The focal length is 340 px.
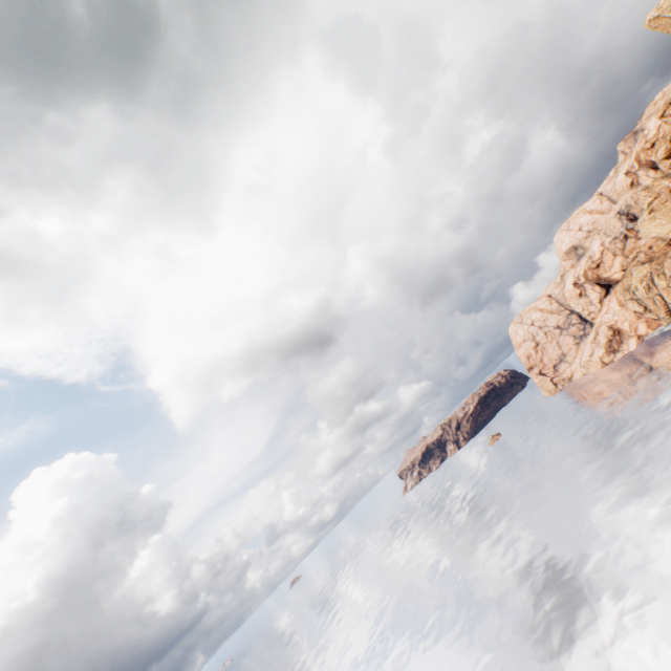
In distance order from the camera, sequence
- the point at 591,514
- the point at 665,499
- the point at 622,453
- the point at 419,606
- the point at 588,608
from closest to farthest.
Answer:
the point at 588,608 → the point at 665,499 → the point at 591,514 → the point at 622,453 → the point at 419,606

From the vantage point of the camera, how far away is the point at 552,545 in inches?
2094

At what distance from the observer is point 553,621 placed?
4134 cm

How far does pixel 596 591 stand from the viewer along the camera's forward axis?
130ft

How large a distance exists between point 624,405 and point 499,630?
52687 mm

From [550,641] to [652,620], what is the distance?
40.2 feet

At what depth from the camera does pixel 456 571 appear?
235 ft

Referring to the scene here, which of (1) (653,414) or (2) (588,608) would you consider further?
(1) (653,414)

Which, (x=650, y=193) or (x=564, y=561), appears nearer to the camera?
(x=564, y=561)

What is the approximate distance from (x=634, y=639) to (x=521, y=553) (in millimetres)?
27825

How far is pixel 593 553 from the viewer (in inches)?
1767

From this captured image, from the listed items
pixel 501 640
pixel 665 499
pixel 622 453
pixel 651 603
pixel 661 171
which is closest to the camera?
pixel 651 603

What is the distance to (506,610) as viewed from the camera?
162 feet

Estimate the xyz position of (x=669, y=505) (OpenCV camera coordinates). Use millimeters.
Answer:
(41088, 20963, 41281)

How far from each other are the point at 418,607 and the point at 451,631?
61.0ft

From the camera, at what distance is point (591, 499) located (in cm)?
5447

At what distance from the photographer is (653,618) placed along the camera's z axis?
106 ft

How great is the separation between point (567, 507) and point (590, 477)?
724 centimetres

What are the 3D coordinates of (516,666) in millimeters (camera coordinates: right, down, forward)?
(21731, 39746, 40312)

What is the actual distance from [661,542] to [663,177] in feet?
264

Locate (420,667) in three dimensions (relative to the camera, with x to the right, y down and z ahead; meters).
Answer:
(14.00, 54.37, 54.97)

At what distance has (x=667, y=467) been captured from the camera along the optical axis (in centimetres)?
4684

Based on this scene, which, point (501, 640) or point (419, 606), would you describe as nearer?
point (501, 640)
